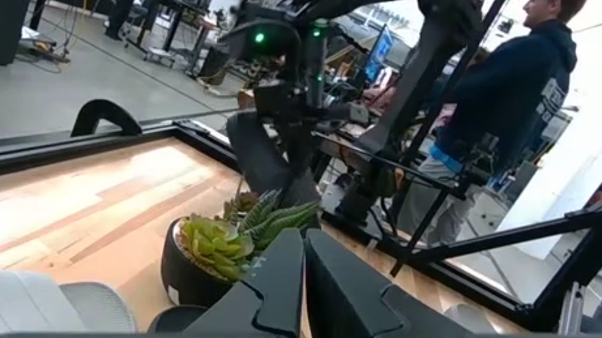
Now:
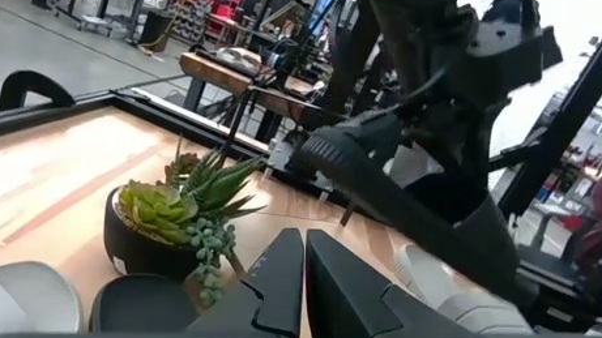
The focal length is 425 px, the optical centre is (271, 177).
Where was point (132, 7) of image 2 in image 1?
[195, 42]
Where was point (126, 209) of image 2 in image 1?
[186, 241]
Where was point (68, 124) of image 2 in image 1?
[133, 152]
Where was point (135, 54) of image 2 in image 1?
[193, 85]
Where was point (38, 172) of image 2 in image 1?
[104, 196]
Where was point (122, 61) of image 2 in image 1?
[180, 92]
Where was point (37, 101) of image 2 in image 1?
[108, 128]
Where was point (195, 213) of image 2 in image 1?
[250, 251]
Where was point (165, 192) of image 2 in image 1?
[223, 228]
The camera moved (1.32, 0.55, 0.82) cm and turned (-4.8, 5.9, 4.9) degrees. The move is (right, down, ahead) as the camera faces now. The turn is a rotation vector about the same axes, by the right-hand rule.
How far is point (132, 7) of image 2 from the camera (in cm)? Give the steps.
In image 1: (195, 42)
Lens distortion: small
Without the rotation = (195, 42) rotated by (4.8, -5.9, -4.9) degrees = (132, 7)
Disparity in x = 132 - 132 = 0 px, too small to triangulate
Depth by eye ≈ 485.7 cm
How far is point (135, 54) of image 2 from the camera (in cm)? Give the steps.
In image 1: (193, 85)
Lens distortion: small
Without the rotation = (193, 85) rotated by (4.8, -5.9, -4.9) degrees = (135, 53)
Disparity in y = 53 - 54 = -1 px, too small to triangulate
Depth by eye ≈ 485.3 cm
